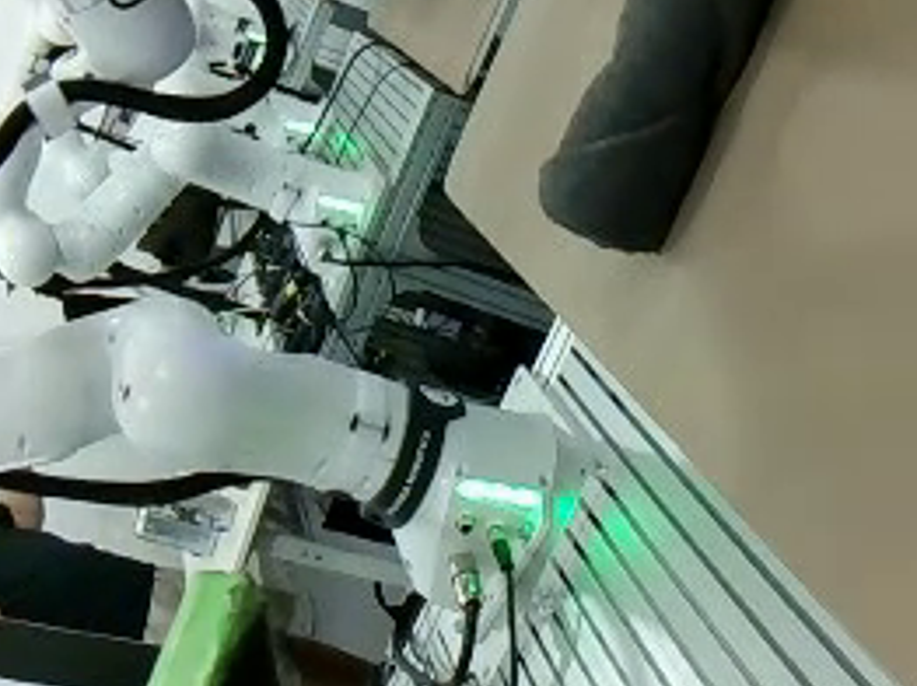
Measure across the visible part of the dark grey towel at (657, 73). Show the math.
Physical span ~ 7.0 cm
Endpoints: (613, 53), (722, 102)
Apparent span = sqrt((722 - 613)**2 + (102 - 53)**2) = 120 px
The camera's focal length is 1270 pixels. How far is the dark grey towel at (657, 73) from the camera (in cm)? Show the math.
Depth = focal length * physical span / apparent span = 1270 * 7.0 / 120 = 74.1 cm
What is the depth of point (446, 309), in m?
2.46
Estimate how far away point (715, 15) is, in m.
0.72
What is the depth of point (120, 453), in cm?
95.8
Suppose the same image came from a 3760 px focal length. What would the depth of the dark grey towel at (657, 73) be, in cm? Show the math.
Depth = focal length * physical span / apparent span = 3760 * 7.0 / 120 = 219.3 cm
